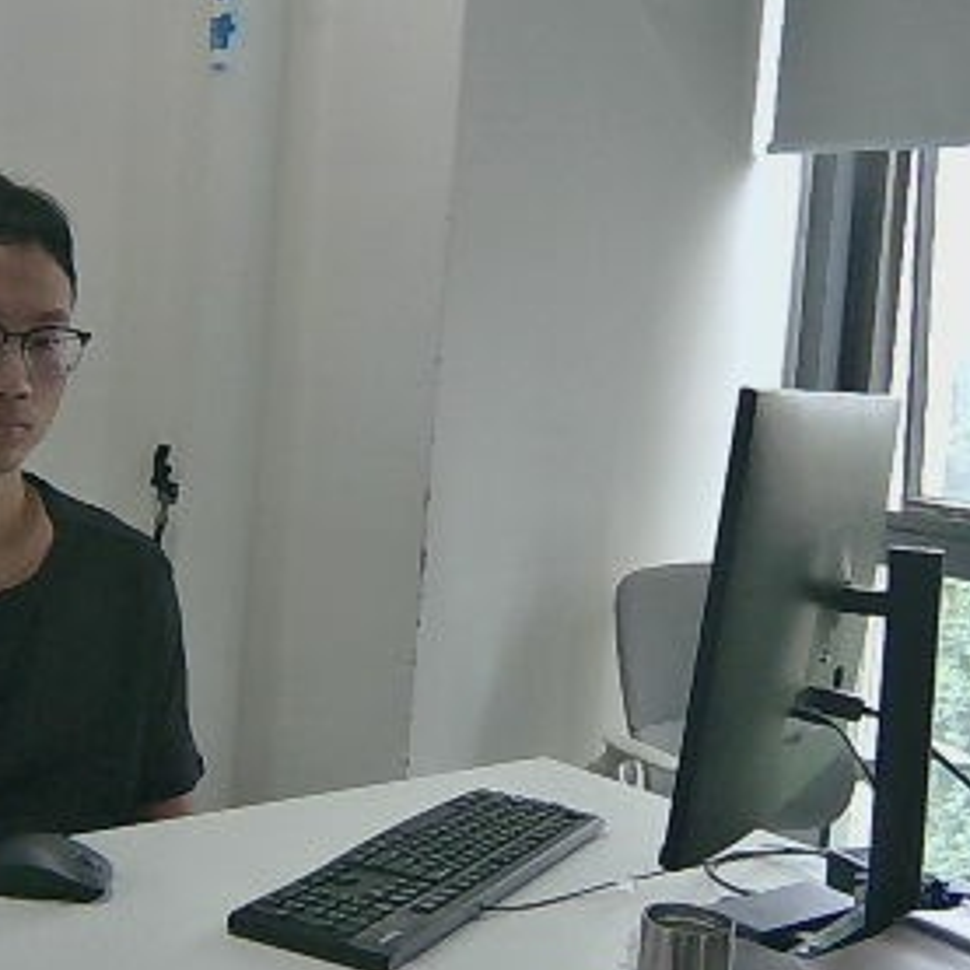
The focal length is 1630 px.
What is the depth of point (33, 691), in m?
1.502
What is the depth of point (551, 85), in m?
2.611
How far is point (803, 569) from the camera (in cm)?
118.1
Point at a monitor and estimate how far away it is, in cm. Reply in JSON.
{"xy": [810, 453], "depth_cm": 115.7}
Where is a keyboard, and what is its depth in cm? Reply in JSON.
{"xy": [439, 866], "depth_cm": 139.2}
